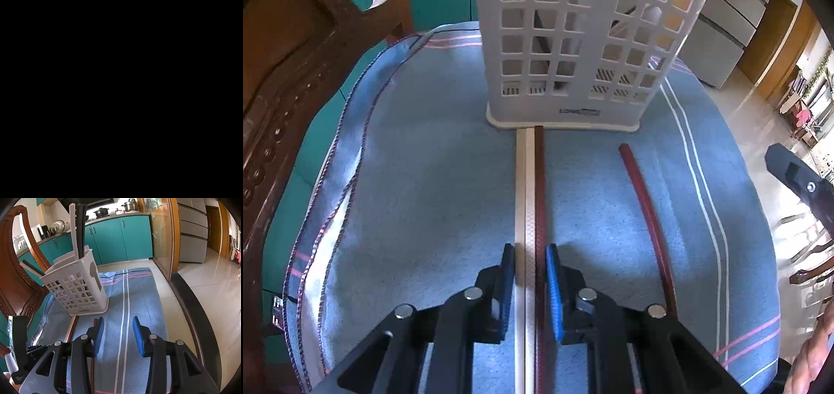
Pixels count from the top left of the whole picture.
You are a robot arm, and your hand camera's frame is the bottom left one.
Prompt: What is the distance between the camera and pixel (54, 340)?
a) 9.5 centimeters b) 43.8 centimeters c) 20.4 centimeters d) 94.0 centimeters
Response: c) 20.4 centimeters

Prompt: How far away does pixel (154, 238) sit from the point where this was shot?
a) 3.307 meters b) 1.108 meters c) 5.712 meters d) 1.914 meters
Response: b) 1.108 meters

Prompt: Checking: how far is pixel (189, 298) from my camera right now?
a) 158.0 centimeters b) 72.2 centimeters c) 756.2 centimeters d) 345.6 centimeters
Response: b) 72.2 centimeters

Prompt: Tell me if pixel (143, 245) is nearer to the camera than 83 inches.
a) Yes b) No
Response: a) Yes

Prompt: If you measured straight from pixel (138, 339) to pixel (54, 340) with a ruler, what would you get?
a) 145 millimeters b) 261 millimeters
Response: b) 261 millimeters

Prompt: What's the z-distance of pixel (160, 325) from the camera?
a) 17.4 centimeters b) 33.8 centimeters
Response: a) 17.4 centimeters

